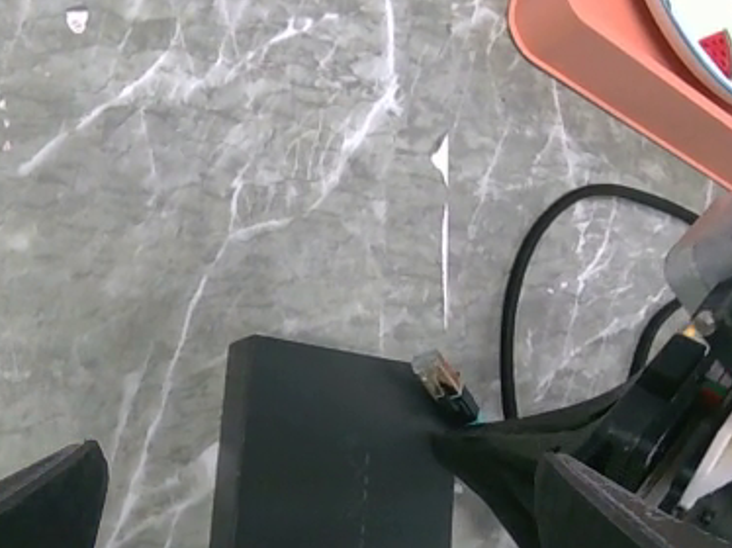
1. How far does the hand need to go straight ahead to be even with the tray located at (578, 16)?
12.0 inches.
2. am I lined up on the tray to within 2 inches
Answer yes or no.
No.
